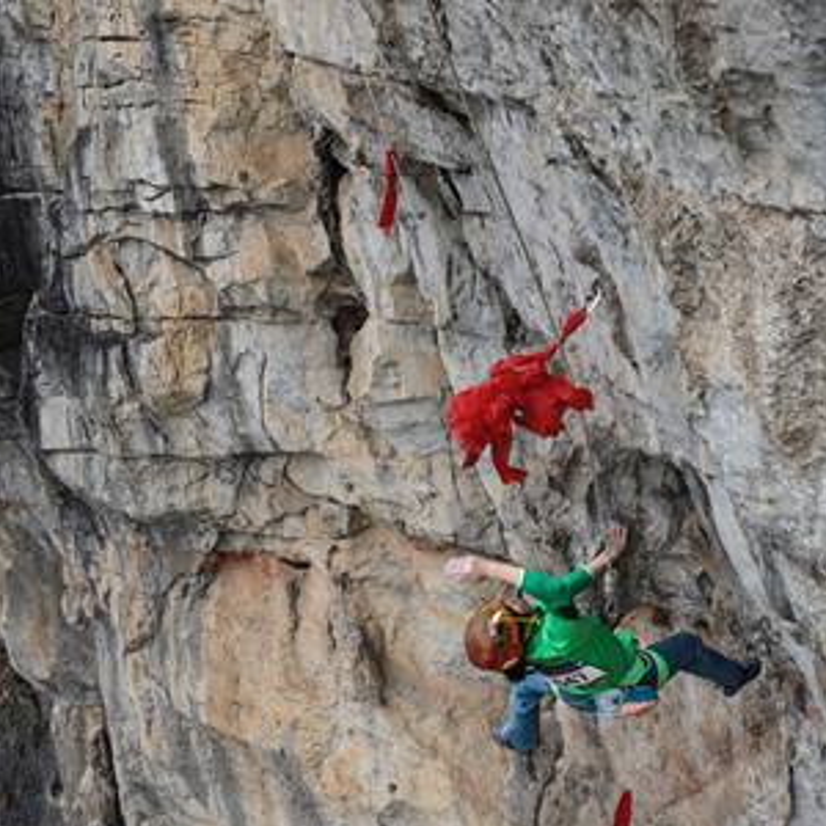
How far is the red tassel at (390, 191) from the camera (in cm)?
534.4
